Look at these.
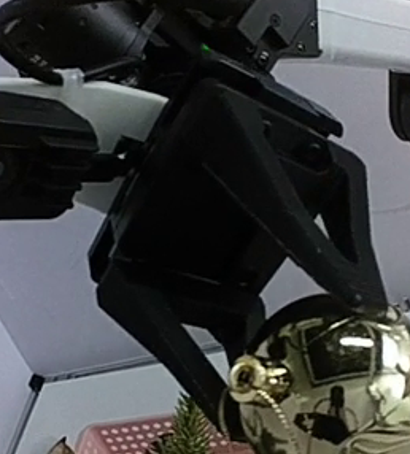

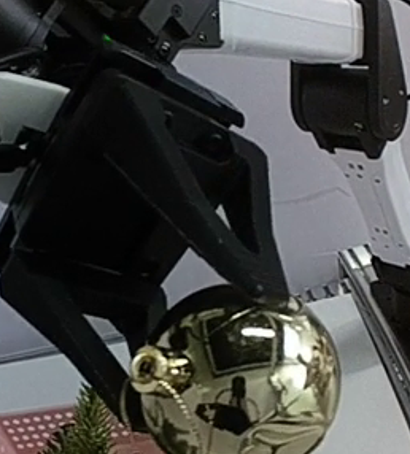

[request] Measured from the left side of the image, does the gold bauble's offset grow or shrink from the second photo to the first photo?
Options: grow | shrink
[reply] grow
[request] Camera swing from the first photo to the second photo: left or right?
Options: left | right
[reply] right
